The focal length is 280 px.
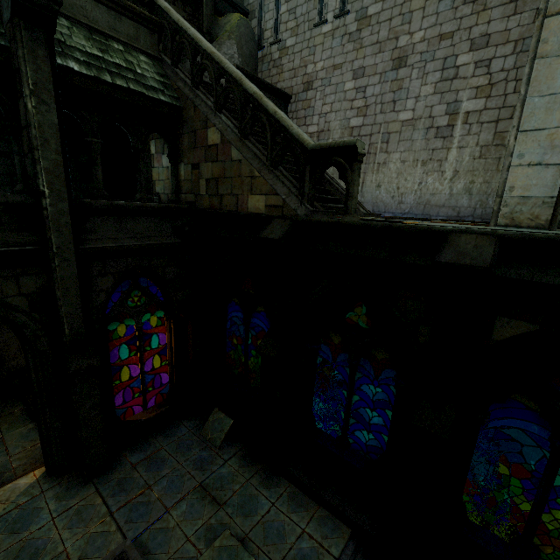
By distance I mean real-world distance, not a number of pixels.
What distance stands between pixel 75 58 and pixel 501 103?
10.3 meters

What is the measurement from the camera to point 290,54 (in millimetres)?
11789

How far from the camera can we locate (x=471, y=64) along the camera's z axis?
802 centimetres

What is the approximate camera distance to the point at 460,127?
8242mm

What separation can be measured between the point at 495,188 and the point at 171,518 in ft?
37.2

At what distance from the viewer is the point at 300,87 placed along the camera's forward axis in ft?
38.0

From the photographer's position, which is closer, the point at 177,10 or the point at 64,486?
the point at 64,486

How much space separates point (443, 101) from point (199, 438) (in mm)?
12257

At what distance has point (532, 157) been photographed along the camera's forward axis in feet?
15.0

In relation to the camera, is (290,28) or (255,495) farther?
(290,28)

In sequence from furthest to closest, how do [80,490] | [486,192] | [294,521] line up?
[486,192], [80,490], [294,521]

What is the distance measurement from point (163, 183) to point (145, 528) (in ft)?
27.4

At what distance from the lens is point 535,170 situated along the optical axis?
15.0 ft

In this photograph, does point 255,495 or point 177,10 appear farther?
point 177,10

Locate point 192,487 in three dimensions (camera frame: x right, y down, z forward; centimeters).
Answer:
(-201, 480, 647)

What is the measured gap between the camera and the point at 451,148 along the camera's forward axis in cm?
840

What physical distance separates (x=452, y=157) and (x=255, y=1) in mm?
11640

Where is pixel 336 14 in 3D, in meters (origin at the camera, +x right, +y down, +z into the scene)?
(2.09, -9.82, 10.35)

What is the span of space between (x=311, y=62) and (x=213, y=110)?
23.4 feet

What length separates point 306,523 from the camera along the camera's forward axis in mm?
5875

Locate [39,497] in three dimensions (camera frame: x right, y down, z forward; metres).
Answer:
(-5.24, 4.75, 6.11)

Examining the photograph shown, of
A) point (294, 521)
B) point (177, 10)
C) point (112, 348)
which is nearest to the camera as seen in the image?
point (294, 521)

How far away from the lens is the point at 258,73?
12.9m
